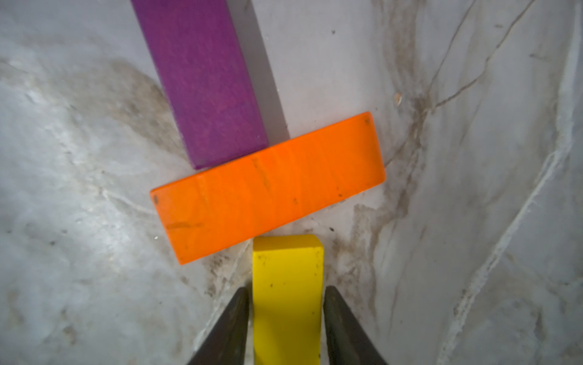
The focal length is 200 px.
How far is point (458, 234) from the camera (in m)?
0.115
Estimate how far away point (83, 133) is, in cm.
7.7
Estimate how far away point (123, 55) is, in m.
0.076
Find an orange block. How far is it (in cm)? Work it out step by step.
Pixel: (223, 206)
Edges: (164, 228), (379, 148)
Size in the image = √((379 − 164)² + (228 − 148)²) = 229 px
Physical size ≈ 8.7 cm
Depth = focal length × physical size / size in the image = 200 × 8.7 / 229 = 7.6 cm
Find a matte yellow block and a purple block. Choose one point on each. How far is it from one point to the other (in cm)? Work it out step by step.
Matte yellow block: pixel (288, 259), depth ≈ 8.1 cm
Purple block: pixel (187, 28), depth ≈ 6.7 cm
Gap across the image ≈ 8.2 cm
Depth gap = 8.1 − 6.7 = 1.4 cm
Straight-line distance = √(gap across the image² + depth gap²) = √(8.2² + 1.4²) = 8.3 cm
